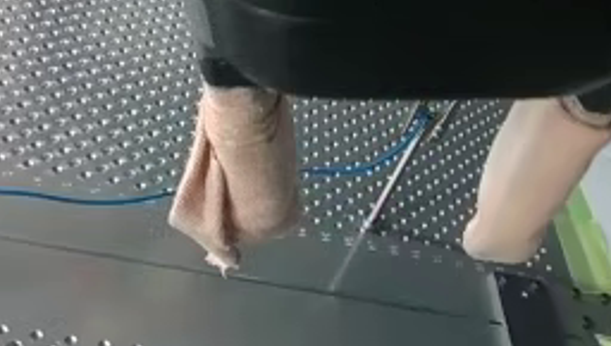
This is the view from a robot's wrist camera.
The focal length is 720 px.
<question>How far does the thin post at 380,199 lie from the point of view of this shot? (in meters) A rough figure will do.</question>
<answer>0.58 meters</answer>
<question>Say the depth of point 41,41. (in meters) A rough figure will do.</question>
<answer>0.64 meters</answer>
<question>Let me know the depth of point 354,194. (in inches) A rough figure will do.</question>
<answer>25 inches</answer>
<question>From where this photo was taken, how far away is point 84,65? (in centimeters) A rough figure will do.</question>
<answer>64 centimeters</answer>
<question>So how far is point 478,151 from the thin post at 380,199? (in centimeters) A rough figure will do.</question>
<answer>19 centimeters</answer>
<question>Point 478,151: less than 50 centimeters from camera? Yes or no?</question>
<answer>no</answer>
